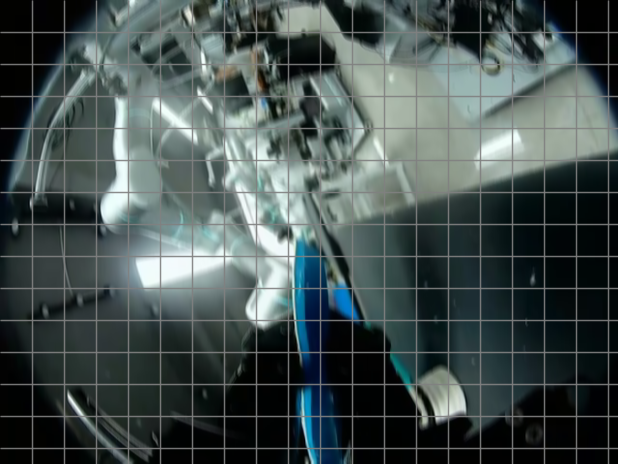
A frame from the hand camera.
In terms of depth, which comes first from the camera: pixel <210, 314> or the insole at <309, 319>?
The insole at <309, 319>

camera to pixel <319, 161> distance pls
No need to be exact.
3.3 meters

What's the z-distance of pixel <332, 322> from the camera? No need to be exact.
0.1 meters

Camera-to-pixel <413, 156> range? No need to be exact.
1.2 meters

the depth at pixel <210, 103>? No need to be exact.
4.3 meters

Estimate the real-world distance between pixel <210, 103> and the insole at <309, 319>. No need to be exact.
6.4 meters

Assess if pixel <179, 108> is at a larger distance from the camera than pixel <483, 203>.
Yes

